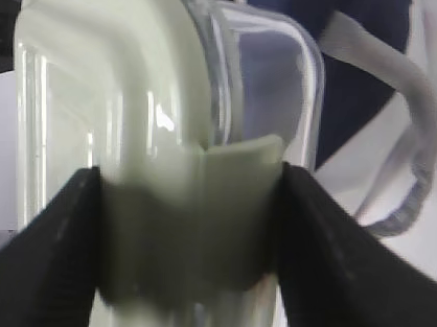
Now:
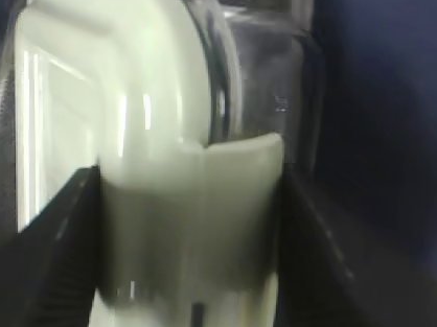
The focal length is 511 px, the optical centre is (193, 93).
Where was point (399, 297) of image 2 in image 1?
on the gripper
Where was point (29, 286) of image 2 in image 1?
on the gripper
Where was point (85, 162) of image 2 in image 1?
moved
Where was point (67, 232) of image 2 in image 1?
on the gripper
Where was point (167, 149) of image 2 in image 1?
moved
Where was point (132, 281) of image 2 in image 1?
moved
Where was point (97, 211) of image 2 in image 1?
on the gripper
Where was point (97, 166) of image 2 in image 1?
moved
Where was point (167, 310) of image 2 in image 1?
moved
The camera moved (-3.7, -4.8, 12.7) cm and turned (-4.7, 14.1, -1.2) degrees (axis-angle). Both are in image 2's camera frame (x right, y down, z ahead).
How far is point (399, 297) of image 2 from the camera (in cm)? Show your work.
Match in image 1: it moves with the camera, so can't triangulate
Depth by eye ≈ 7.0 cm
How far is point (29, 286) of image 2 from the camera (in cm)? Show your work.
Match in image 1: it moves with the camera, so can't triangulate
Depth by eye ≈ 7.2 cm
